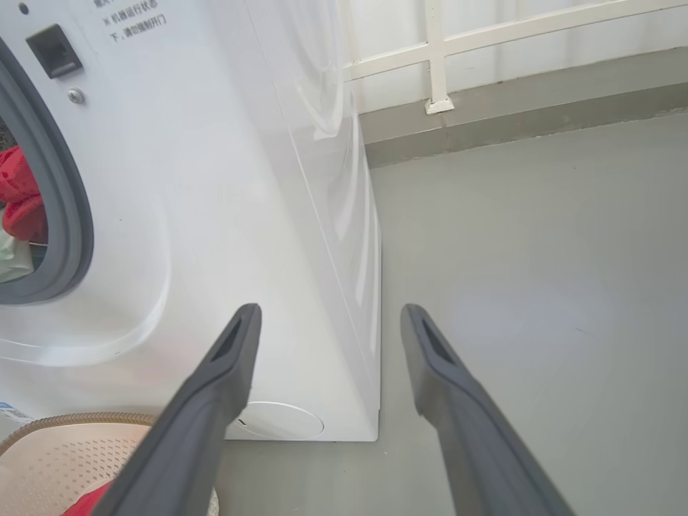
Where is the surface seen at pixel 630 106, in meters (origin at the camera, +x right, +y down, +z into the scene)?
(0.593, -0.315, 0.746)

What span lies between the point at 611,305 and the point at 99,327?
59.4 cm

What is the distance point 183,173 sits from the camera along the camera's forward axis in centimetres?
17.4

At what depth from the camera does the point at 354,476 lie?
0.375 m

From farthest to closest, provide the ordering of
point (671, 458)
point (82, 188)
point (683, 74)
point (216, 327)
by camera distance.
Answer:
point (683, 74), point (671, 458), point (216, 327), point (82, 188)

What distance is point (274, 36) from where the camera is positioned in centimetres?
19.2

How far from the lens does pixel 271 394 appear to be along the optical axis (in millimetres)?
326

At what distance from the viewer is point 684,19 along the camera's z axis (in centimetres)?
77.0

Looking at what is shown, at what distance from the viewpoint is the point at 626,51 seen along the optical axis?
83.0 centimetres

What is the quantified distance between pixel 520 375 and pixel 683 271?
0.877ft

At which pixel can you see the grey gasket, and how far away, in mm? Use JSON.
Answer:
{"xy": [69, 214], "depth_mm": 219}

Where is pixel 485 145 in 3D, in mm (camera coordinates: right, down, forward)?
(318, -253, 815)

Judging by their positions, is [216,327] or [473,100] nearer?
[216,327]

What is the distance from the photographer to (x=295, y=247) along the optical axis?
0.203 m

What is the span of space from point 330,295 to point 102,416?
1.011 ft

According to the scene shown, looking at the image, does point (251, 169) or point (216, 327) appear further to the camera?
point (216, 327)

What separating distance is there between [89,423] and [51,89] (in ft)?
1.154

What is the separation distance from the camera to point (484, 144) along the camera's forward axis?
813mm
